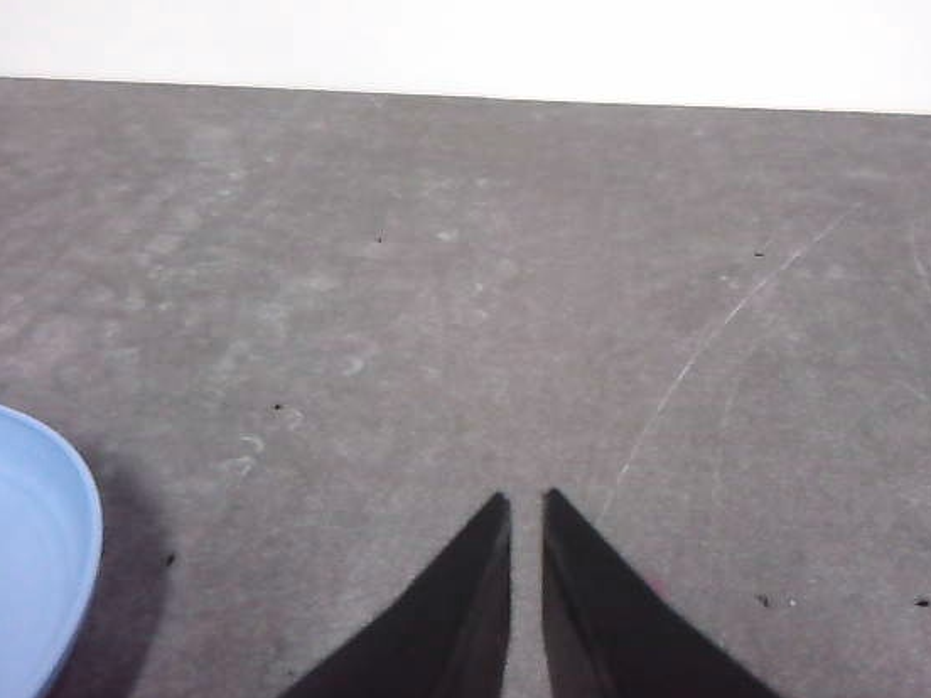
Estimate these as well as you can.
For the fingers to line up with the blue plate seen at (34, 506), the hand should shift 16.6 centimetres to the left.
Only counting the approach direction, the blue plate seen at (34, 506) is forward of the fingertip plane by 11.6 centimetres.
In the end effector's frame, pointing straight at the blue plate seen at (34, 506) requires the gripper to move down.
